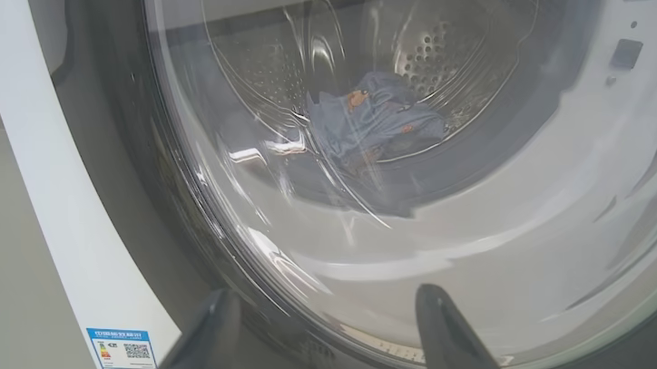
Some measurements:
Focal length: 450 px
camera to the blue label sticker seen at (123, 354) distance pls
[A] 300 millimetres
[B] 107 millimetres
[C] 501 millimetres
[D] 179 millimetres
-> [C]
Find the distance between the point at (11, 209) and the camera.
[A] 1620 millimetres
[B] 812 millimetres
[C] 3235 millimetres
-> [B]
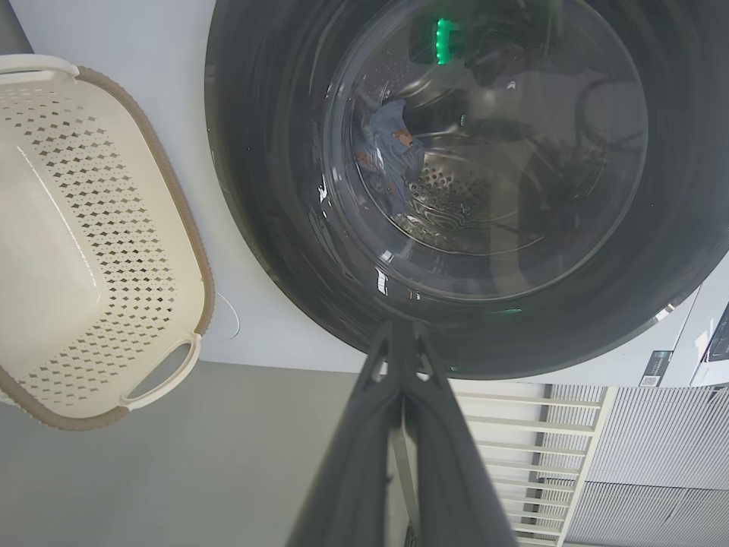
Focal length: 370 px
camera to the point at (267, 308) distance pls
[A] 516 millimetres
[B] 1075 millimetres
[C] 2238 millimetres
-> [A]
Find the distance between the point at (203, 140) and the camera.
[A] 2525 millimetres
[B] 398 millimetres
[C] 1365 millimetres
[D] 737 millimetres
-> [B]
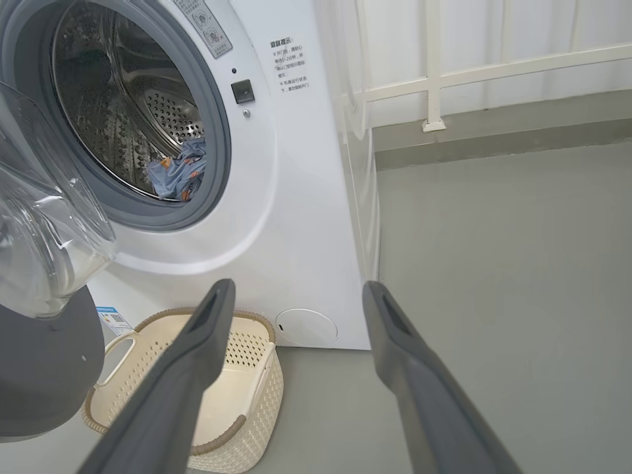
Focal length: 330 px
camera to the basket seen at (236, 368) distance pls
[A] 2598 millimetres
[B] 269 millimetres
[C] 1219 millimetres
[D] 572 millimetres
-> [D]
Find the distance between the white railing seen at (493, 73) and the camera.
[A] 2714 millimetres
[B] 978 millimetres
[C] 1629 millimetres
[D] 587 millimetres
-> [B]
